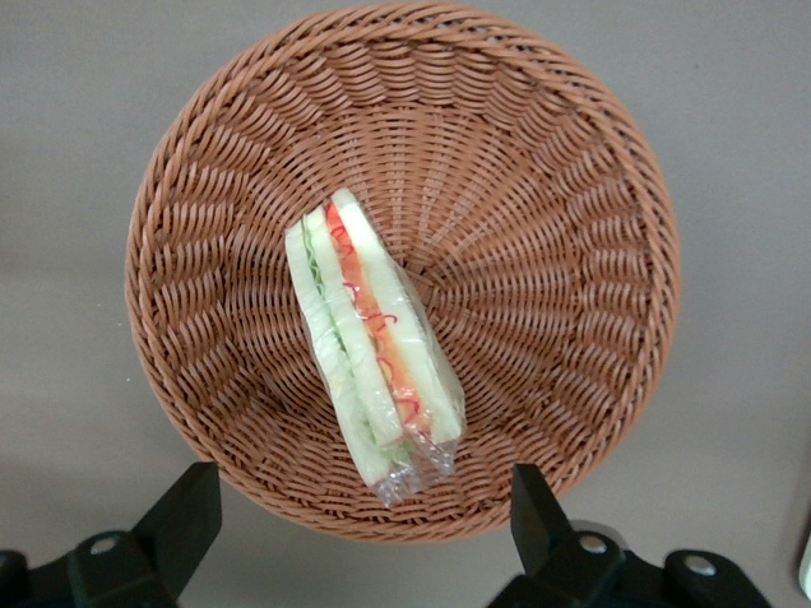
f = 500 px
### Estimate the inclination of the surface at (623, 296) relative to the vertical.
25°

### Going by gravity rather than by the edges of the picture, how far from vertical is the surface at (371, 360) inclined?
45°

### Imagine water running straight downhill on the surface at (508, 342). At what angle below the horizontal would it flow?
2°

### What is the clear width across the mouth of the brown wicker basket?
273 mm

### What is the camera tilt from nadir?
14°

